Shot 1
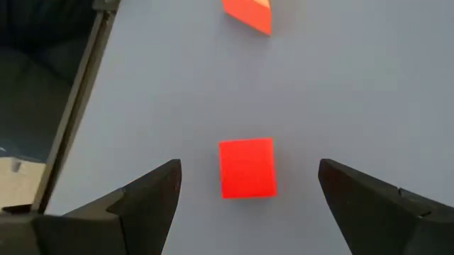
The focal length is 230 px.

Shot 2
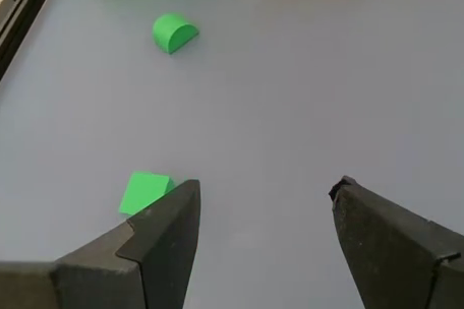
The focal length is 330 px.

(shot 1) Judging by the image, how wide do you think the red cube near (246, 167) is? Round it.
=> 3 centimetres
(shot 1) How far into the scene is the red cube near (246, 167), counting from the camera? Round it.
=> 13 centimetres
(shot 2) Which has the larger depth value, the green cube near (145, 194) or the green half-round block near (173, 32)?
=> the green half-round block
